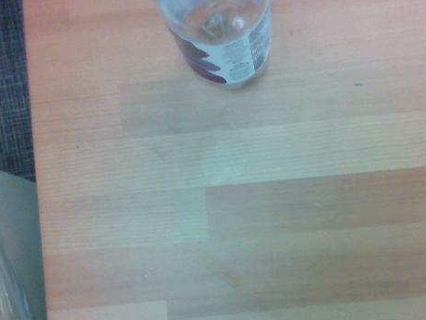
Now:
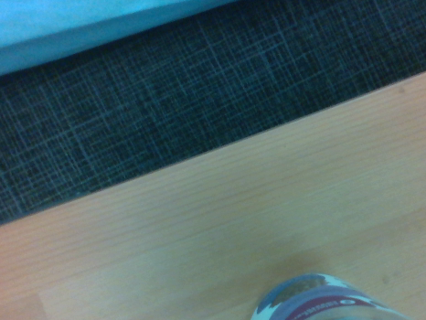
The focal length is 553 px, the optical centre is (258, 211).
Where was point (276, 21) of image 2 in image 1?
out of view
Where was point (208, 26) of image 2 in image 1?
out of view
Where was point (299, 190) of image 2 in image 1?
out of view
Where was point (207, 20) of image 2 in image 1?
out of view
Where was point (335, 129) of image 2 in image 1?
out of view
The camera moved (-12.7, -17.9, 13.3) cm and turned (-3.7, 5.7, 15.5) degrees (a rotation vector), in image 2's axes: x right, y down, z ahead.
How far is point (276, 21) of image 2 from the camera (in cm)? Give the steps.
Same point in image 1: out of view, so can't triangulate
Depth: about 80.1 cm
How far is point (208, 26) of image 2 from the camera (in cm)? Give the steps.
Same point in image 1: out of view, so can't triangulate
Depth: about 79.1 cm
